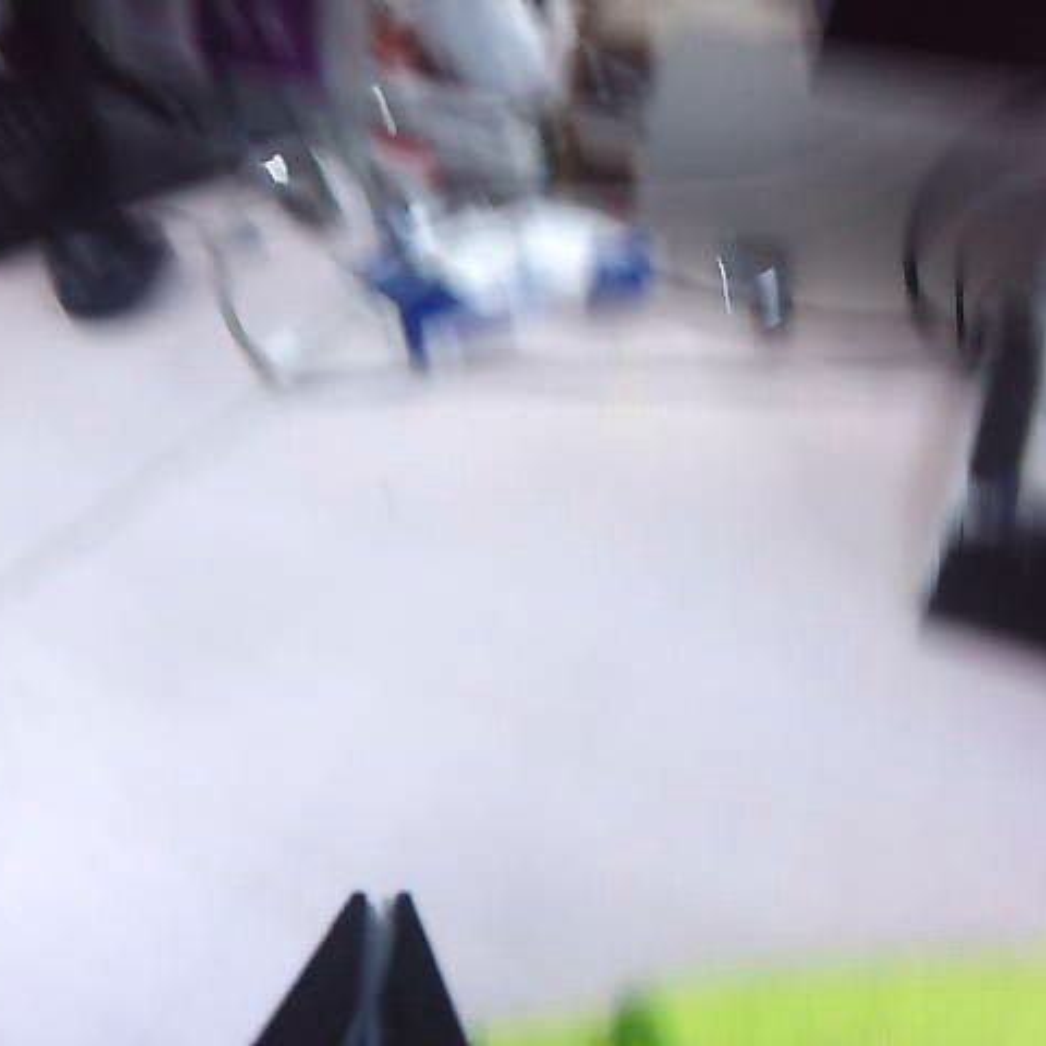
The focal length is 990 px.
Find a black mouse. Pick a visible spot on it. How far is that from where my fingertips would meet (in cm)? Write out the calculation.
Where the fingertips would meet: pixel (377, 905), depth ≈ 9.6 cm
Black mouse: pixel (105, 262), depth ≈ 56.8 cm
Forward = object depth - fingertip depth = 56.8 - 9.6 = 47.2 cm
Right of the fingertips ≈ -19.9 cm
Down from the fingertips ≈ -18.4 cm
Distance = √(forward² + right² + down²) = √(47.2² + (-19.9)² + (-18.4)²) = 54.4 cm
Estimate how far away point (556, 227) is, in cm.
63.7
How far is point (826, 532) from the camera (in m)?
0.447
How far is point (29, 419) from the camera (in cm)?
49.6
